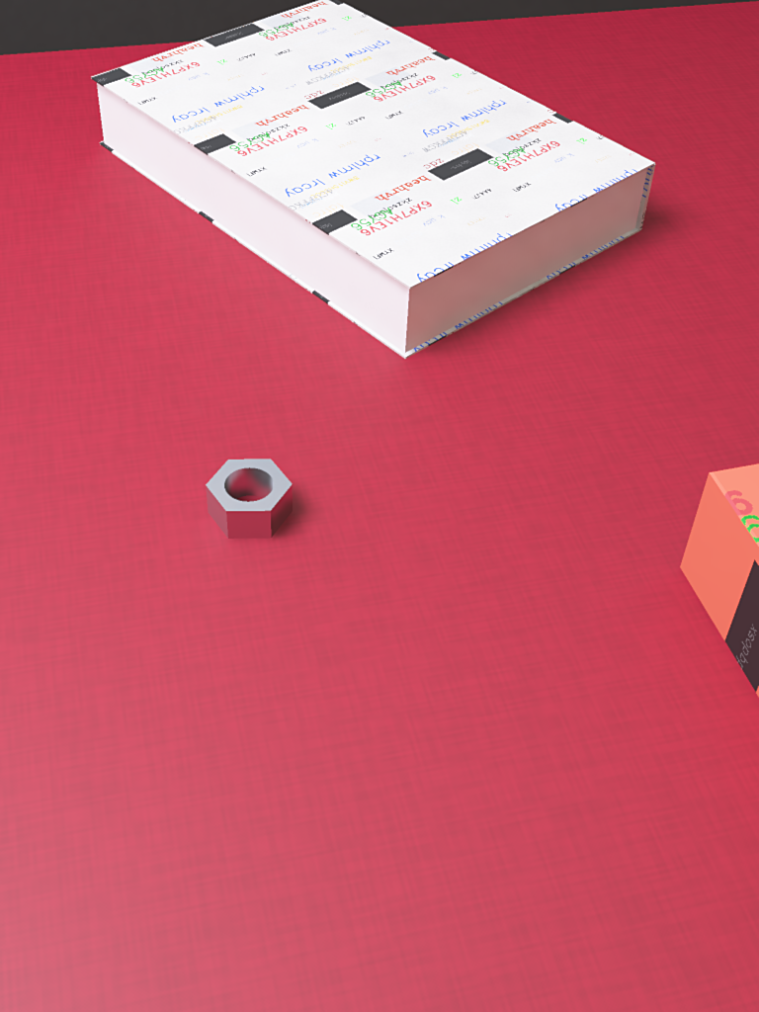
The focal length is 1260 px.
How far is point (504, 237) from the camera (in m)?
0.51
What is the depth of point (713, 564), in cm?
41.0
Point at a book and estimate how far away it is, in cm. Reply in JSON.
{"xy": [374, 167], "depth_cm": 54.8}
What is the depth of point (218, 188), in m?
0.56
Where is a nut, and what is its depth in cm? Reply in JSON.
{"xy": [248, 483], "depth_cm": 44.7}
